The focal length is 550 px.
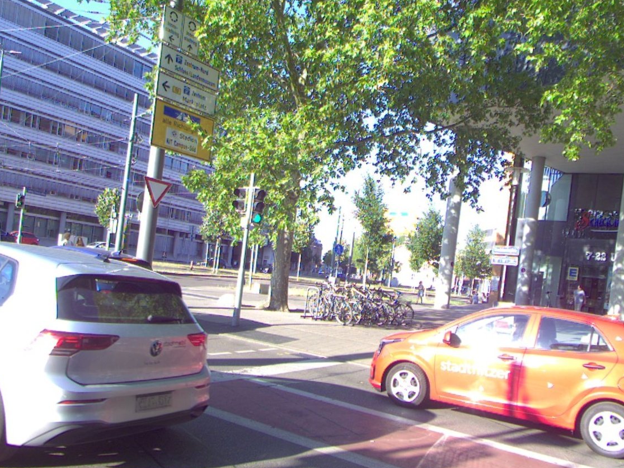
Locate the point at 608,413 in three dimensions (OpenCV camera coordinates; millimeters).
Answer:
(3229, 1886, 5844)

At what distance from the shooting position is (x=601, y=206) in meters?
39.3

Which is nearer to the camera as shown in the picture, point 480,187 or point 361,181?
point 480,187

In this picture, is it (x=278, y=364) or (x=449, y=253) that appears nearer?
(x=278, y=364)

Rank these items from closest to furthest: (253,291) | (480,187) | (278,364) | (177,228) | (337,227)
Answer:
1. (278,364)
2. (480,187)
3. (253,291)
4. (337,227)
5. (177,228)

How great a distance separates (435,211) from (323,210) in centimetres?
3132

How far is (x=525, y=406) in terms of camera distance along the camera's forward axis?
20.7ft

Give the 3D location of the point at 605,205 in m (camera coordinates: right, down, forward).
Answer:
(21.89, -2.01, 41.14)

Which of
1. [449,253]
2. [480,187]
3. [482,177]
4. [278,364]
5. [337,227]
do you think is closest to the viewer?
[278,364]

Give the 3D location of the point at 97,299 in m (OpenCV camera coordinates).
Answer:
(-1.46, 0.43, 3.75)

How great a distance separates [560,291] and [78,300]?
36242mm

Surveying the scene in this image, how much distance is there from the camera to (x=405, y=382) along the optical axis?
709 cm

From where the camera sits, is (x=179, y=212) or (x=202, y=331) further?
(x=179, y=212)

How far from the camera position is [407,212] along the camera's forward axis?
162 feet

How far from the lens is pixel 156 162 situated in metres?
75.6

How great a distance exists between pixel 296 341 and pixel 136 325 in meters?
8.47

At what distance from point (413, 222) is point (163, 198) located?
36.3 m

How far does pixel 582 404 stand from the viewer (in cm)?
599

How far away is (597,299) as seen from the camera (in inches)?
1485

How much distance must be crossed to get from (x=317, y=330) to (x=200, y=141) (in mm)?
6156

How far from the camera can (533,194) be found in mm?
35098

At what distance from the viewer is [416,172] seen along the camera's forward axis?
58.7ft

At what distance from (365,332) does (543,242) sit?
93.5ft
